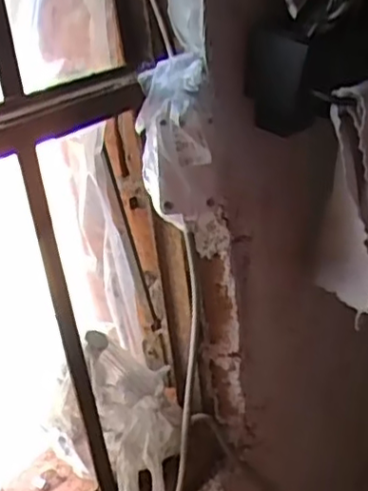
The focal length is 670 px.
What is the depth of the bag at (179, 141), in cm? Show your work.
Opposite edges: (166, 58), (181, 229)
Actual size ≈ 15.4 cm
Size in the image = √((181 - 166)² + (229 - 58)²) = 172 px
Distance from the camera = focal length × actual size / size in the image = 670 × 15.4 / 172 = 60.0 cm
